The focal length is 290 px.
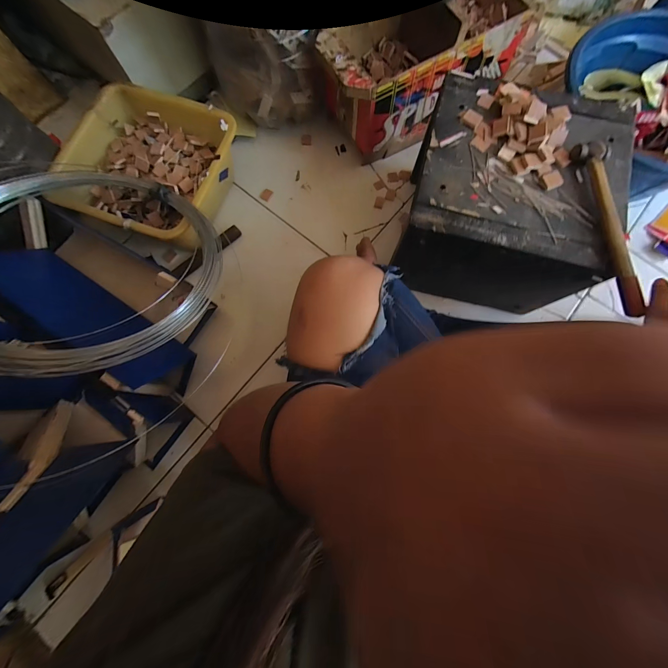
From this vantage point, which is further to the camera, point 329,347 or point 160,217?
point 160,217

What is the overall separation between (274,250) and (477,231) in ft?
1.273

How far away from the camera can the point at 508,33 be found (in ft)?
1.725

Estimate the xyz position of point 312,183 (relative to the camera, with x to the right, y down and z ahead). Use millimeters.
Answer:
(-48, -331, 643)

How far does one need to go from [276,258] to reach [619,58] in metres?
0.840

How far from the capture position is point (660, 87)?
577mm

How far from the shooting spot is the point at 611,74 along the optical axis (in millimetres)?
617

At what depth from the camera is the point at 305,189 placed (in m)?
0.639

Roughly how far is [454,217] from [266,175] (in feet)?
1.457

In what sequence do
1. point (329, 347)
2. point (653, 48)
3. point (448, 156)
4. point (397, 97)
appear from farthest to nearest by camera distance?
1. point (653, 48)
2. point (397, 97)
3. point (448, 156)
4. point (329, 347)

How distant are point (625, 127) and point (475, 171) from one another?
0.724ft

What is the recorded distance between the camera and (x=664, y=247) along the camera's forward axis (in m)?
0.590

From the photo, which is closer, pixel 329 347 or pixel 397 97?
pixel 329 347

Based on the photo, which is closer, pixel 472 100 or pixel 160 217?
pixel 472 100

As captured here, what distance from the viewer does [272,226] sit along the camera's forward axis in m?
0.619

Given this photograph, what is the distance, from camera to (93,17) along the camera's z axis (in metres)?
0.474

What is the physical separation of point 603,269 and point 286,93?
629 mm

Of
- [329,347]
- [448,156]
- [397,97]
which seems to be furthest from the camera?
[397,97]

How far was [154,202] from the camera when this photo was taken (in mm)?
539

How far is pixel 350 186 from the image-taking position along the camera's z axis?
63.9 cm

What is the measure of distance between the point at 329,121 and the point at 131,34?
1.257 ft

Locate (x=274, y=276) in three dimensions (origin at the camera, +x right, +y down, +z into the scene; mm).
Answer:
(-125, -119, 611)

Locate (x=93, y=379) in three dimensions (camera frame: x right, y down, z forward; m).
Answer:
(-0.336, 0.064, 0.409)
